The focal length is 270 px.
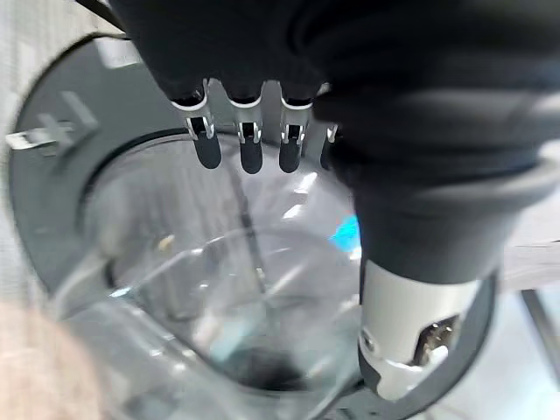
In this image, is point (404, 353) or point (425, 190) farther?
point (404, 353)

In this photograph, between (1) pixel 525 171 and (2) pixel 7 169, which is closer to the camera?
(1) pixel 525 171

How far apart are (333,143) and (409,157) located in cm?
2.1

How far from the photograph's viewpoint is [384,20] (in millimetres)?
49

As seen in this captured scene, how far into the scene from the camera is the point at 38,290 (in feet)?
1.49

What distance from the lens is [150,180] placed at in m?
0.27

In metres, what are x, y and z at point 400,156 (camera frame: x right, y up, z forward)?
(0.027, 0.016, 0.063)

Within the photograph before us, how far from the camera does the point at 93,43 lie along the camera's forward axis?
22.8 cm

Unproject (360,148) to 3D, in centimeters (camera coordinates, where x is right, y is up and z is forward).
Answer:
(1.9, 1.9, 6.7)

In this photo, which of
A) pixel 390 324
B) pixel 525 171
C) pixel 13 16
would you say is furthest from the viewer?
pixel 13 16

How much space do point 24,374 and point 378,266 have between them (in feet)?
1.87

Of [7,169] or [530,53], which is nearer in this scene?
[530,53]

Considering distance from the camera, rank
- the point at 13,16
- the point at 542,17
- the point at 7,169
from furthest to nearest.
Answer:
1. the point at 13,16
2. the point at 7,169
3. the point at 542,17

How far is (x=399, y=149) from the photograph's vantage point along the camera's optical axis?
0.201ft

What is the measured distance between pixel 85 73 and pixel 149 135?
70mm

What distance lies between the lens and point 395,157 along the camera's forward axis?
6.3 centimetres

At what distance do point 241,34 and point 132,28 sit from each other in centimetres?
2.9

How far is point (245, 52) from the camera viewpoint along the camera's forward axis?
68 millimetres

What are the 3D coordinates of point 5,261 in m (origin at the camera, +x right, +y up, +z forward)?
(-0.446, -0.056, 0.431)

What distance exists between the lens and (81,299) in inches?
11.39

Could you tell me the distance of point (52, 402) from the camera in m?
0.42

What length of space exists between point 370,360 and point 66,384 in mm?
563

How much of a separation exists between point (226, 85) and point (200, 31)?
0.077 feet
